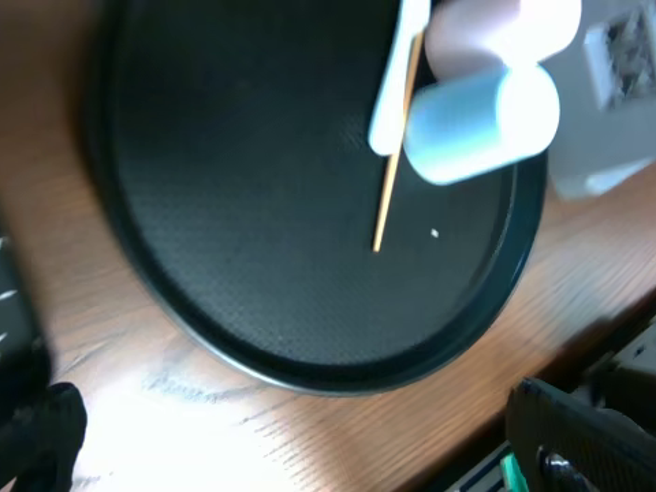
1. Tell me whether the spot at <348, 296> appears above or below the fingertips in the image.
above
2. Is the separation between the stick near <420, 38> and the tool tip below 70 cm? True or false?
true
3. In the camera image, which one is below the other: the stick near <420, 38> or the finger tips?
the finger tips
